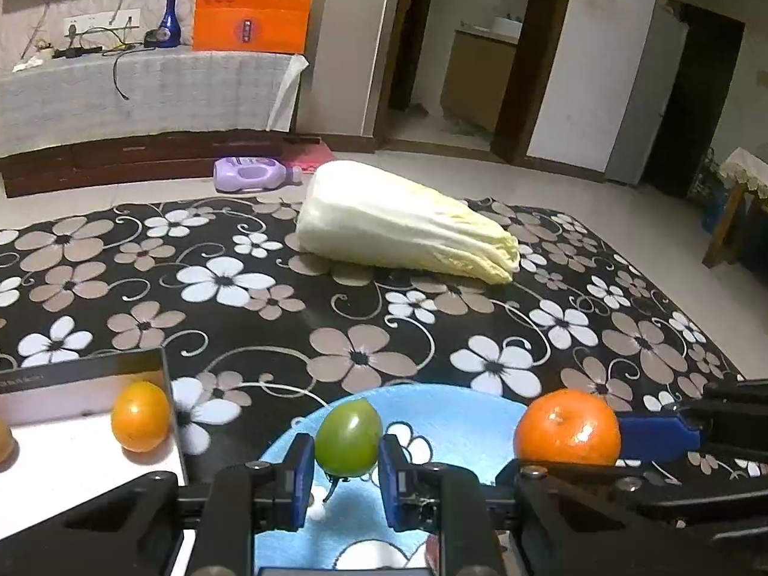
[request] With x growing to the right, is centre_x minus the tray at 69,458's x less than zero?
[reply] no
[request] With two side-by-side cameras at this spot, which would have the bigger pixel offset between views: the pale napa cabbage or the green fruit at 349,434?
[reply] the green fruit
[request] Turning the picture 90 degrees anticlockwise into portrait, which half would hold the tray at 69,458, the bottom or top?
[reply] bottom
